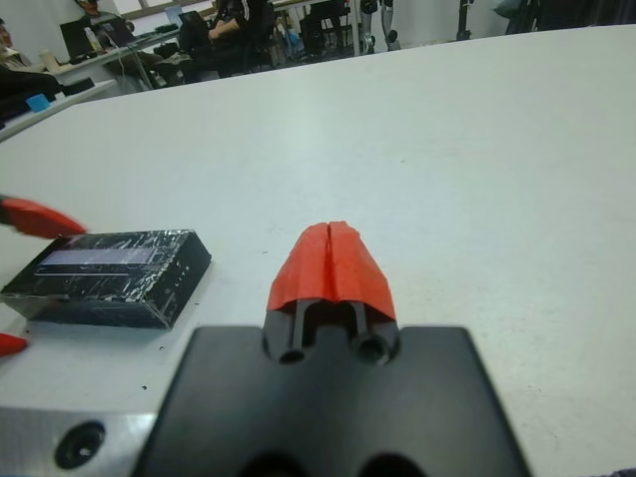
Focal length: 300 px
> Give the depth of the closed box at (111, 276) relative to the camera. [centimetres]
16.1
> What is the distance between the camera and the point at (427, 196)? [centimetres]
19.9
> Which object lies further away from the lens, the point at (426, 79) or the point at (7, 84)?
point at (7, 84)
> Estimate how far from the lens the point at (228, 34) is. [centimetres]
216.9
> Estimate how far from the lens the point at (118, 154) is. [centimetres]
39.4
